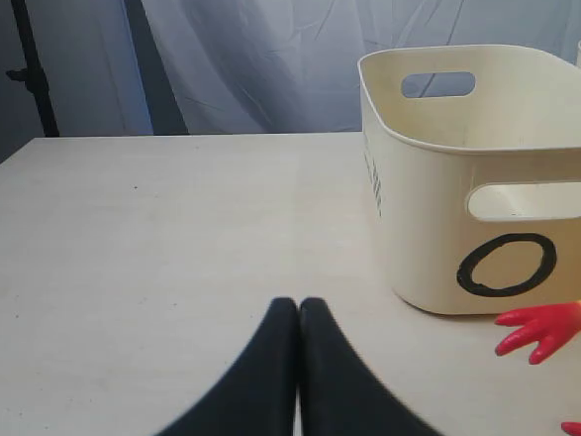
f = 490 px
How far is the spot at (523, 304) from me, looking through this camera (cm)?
Roughly 37.5 centimeters.

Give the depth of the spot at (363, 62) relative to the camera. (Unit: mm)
That's 495 millimeters.

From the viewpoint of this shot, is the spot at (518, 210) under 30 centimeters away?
no

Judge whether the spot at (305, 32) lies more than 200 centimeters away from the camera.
no

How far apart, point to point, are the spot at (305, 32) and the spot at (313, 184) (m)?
Roughly 0.361 meters.

